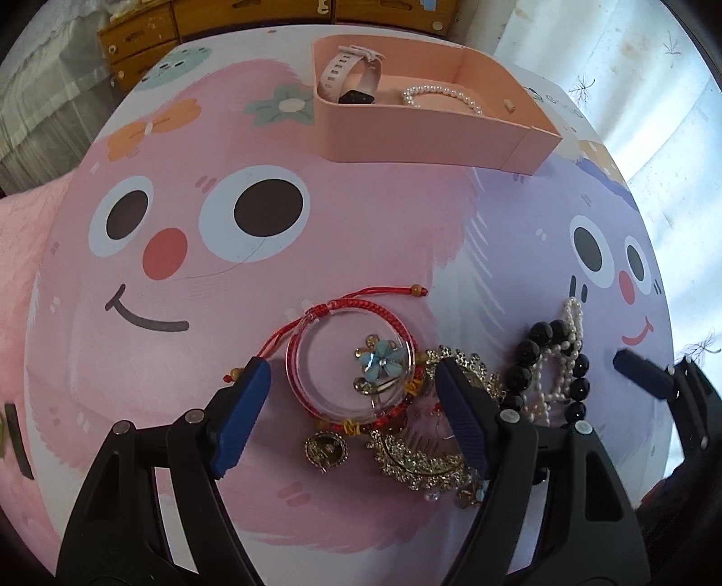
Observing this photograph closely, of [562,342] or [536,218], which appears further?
[536,218]

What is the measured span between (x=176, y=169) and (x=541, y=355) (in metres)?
0.288

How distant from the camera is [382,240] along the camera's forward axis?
6.30 inches

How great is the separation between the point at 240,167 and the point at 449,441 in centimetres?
21.6

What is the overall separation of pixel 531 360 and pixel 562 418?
5.7 centimetres

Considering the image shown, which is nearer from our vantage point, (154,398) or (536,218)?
(154,398)

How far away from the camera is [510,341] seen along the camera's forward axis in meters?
0.147

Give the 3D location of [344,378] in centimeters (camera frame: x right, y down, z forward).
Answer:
(-0.5, 4.7, 13.3)

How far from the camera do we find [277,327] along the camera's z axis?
0.139 m

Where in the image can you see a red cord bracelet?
(361, 307)

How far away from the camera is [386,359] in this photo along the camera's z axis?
0.138 m

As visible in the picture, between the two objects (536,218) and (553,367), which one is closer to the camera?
(553,367)

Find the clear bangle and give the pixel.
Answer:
[316,383]

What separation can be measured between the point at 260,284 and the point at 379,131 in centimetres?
11.6

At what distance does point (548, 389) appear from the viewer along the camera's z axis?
0.138 m

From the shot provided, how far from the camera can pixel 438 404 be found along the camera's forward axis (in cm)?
13.2

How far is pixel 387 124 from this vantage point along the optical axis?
0.146m

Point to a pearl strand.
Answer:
(569, 356)

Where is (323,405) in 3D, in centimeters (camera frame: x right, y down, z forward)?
(-1.5, 6.0, 12.8)

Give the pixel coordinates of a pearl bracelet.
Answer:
(442, 97)

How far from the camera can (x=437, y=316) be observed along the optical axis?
0.148m

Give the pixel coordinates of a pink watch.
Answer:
(348,77)
